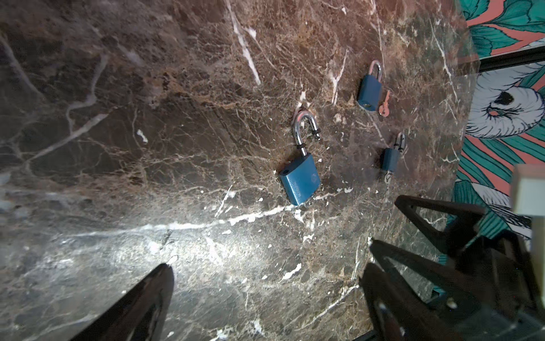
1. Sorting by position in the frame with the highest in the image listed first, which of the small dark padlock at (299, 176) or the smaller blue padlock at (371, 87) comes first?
the smaller blue padlock
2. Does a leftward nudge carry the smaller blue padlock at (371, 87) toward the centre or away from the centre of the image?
toward the centre
